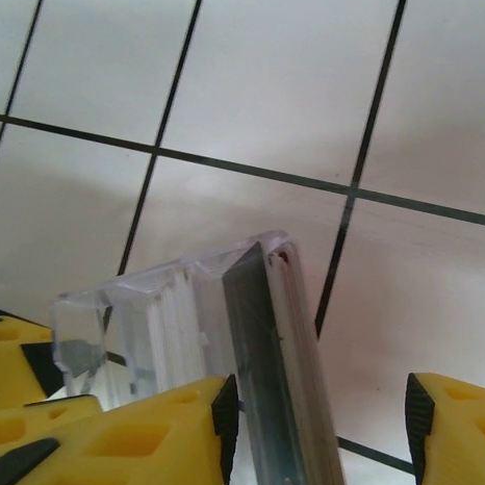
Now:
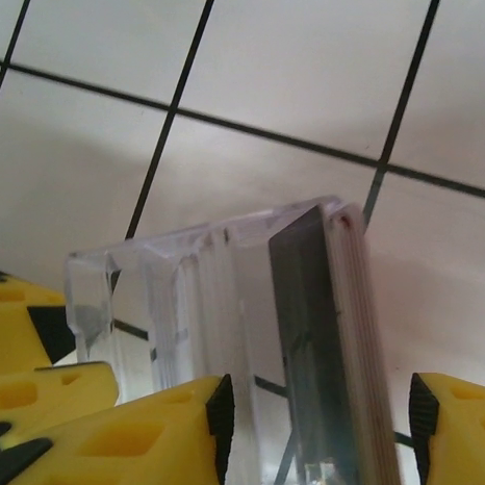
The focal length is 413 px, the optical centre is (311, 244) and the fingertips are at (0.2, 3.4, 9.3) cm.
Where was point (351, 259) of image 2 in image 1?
[291, 293]
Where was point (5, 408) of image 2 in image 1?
out of view
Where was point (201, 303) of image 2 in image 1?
[165, 339]
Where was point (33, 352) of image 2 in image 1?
[28, 390]
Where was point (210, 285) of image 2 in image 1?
[173, 320]
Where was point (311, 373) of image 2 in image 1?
[253, 400]
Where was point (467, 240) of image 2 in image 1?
[439, 259]
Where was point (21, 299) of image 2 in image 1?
[15, 337]
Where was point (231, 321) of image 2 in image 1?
[194, 352]
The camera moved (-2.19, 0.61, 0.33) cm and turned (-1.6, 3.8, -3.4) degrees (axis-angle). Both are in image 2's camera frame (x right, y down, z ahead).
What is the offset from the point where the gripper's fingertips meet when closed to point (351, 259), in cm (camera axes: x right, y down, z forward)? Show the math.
Match in image 1: (291, 293)
Lens distortion: small
Corrected for the turn = (291, 293) rotated by (1.6, -3.8, 3.4) degrees = (261, 279)
Parallax in x = 261 - 351 = -90 px
Pixels from centre = 261 - 311 = -50 px
Depth = (focal length * move right - pixels from centre * move ahead) / parallax = (413 * (-2.19) - (-50) * 0.33) / (-90) = (-904.47 - (-16.5)) / (-90) = -887.97 / (-90) = 9.9 cm
Right of the camera = (x - centre x) * depth / focal length = (351 - 311) * 9.9 / 413 = 1.0 cm
Down from the camera = (y - centre y) * depth / focal length = (259 - 244) * 9.9 / 413 = 0.4 cm
From the fingertips = (right, down, depth) - fingertips = (1.0, 0.4, 9.9) - (0.2, 3.4, 9.3) = (0.8, -3.0, 0.6) cm
Between the fingers? no
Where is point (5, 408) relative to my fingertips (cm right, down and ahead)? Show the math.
Match in image 1: out of view, so can't triangulate
Depth by eye ≈ 11.1 cm
Right of the camera = (x - centre x) * depth / focal length = (5 - 311) * 11.1 / 413 = -8.2 cm
Down from the camera = (y - centre y) * depth / focal length = (408 - 244) * 11.1 / 413 = 4.4 cm
From the fingertips = (right, down, depth) - fingertips = (-8.2, 4.4, 11.1) - (0.2, 3.4, 9.3) = (-8.4, 1.0, 1.8) cm
Between the fingers? no
